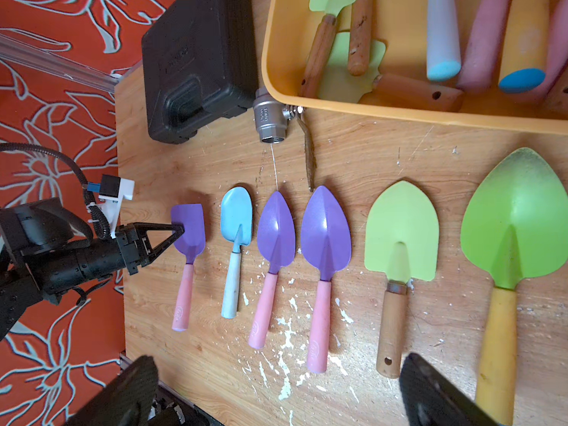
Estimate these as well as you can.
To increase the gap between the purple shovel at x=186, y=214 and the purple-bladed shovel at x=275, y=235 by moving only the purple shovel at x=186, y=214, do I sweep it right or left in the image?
left
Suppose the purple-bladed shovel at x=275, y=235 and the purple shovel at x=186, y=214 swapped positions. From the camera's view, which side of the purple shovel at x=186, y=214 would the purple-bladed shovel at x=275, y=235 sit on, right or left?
left
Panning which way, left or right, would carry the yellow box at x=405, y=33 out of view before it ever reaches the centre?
left
